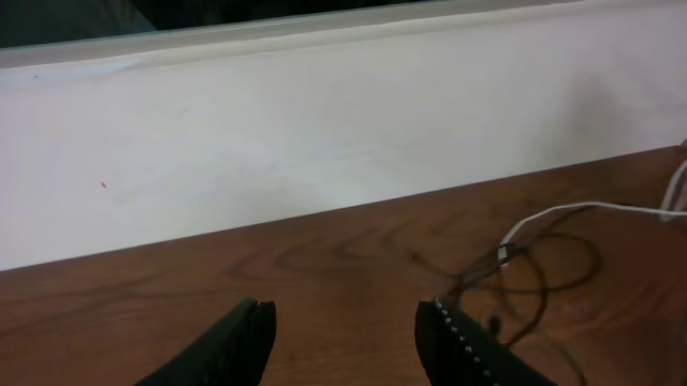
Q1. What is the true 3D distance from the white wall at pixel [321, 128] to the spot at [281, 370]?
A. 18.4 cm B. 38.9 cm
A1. B

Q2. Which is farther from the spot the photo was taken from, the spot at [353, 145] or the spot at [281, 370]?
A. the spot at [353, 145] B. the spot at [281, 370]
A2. A

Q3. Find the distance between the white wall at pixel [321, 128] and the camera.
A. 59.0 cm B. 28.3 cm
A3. A

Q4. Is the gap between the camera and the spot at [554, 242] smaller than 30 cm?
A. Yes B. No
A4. B

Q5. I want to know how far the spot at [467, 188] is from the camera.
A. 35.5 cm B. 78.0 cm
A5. B

